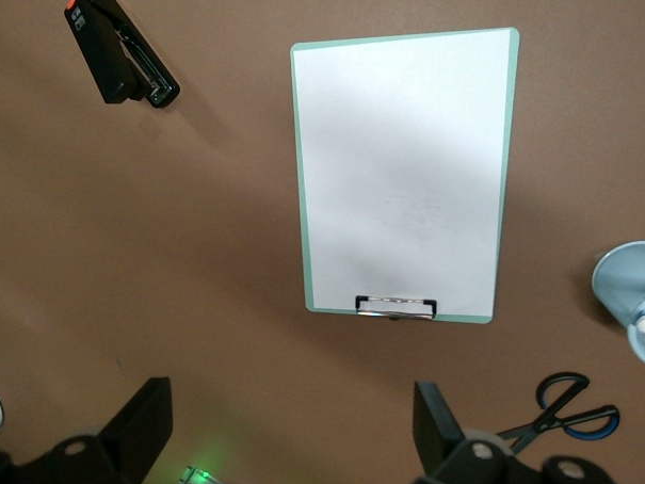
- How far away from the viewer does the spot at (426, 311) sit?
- roughly 19.0 inches
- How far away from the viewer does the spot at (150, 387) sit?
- roughly 5.5 inches
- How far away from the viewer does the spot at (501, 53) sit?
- roughly 15.3 inches
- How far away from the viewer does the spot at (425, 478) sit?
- roughly 3.5 inches
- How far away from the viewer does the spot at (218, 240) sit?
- roughly 20.7 inches
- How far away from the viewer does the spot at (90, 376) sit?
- roughly 25.9 inches
